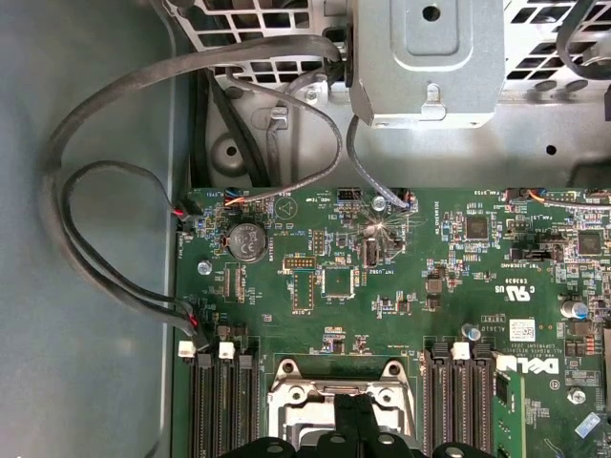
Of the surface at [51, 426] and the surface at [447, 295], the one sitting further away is the surface at [447, 295].
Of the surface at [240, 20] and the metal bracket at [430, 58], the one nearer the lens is the metal bracket at [430, 58].
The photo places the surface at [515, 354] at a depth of 19.6 cm.
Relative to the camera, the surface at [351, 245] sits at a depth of 20.1 cm.
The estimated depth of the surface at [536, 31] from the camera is 16.2 cm.
